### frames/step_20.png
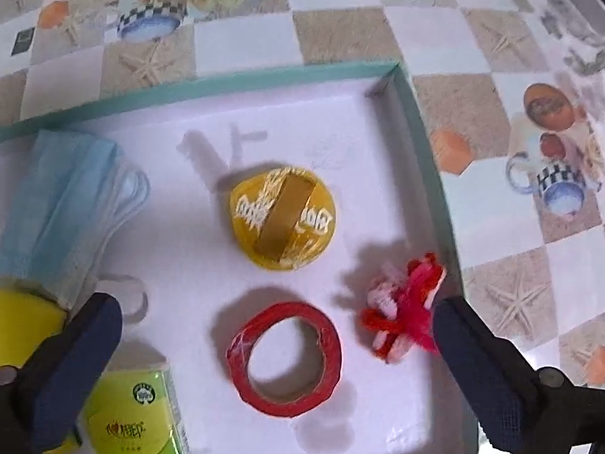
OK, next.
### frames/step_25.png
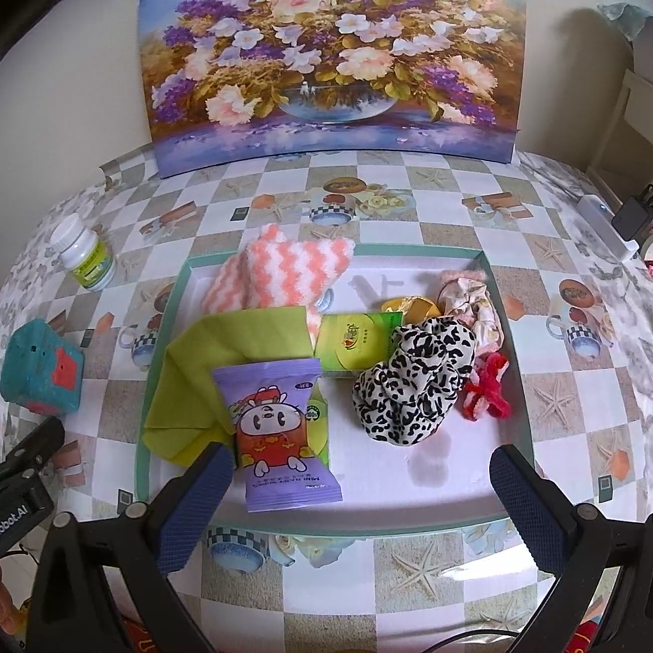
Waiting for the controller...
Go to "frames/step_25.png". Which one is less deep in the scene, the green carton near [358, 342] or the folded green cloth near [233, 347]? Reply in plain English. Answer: Closer: the folded green cloth
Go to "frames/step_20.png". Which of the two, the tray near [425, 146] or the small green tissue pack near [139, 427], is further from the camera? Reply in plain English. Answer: Looks like the tray.
